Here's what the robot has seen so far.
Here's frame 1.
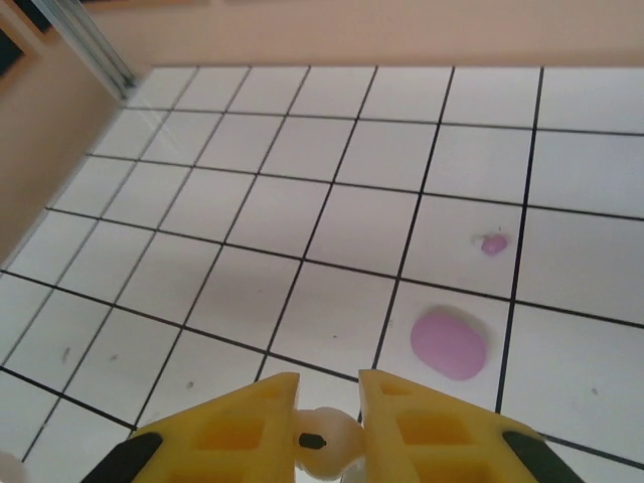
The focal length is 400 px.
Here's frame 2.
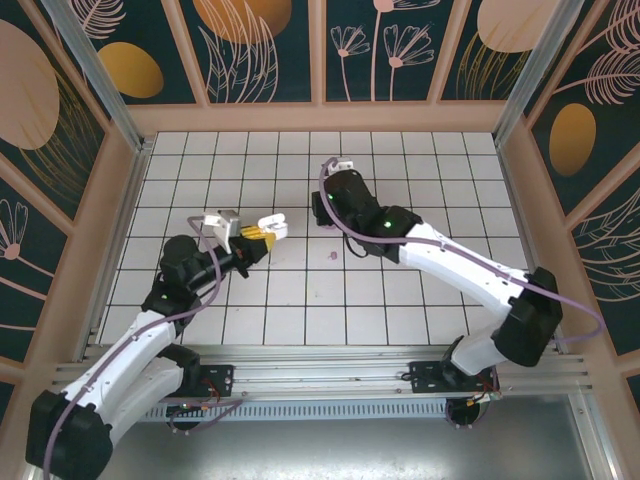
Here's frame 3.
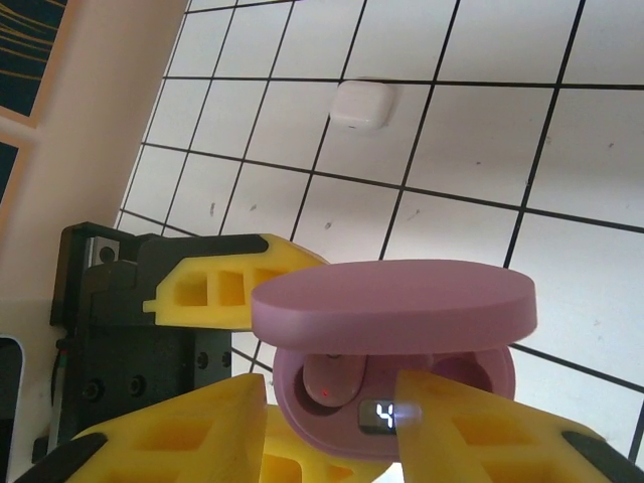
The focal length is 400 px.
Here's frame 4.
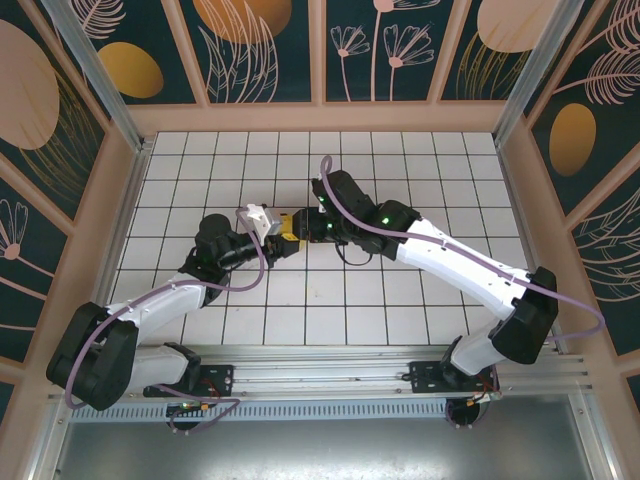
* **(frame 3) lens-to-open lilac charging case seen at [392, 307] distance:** 0.07 meters
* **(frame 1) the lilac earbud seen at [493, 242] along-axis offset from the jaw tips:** 0.25 meters
